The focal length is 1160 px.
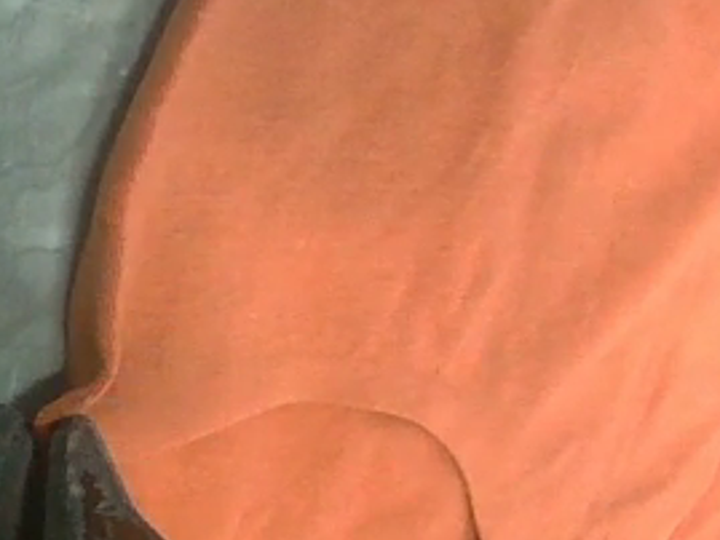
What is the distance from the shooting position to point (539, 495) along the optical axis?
0.821 ft

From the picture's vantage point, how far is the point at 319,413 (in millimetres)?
189

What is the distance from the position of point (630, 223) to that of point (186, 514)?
0.340ft

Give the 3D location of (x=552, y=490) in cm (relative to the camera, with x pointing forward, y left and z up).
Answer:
(25.5, -3.8, -4.6)

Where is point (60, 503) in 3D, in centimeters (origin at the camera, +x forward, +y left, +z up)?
(10.4, 2.8, -2.2)

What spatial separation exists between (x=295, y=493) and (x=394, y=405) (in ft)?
0.074

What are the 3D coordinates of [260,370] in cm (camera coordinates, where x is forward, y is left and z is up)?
(17.3, 1.5, -1.5)

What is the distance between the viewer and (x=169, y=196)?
0.148 meters

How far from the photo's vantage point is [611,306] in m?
0.237

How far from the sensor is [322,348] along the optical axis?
181mm

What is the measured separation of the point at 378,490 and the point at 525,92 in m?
0.074

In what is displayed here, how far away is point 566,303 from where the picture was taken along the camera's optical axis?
0.226 metres

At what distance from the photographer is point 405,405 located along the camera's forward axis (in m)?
0.203

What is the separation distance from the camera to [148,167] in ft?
0.469

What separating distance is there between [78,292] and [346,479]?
0.244 ft

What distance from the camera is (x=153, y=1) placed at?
0.447ft
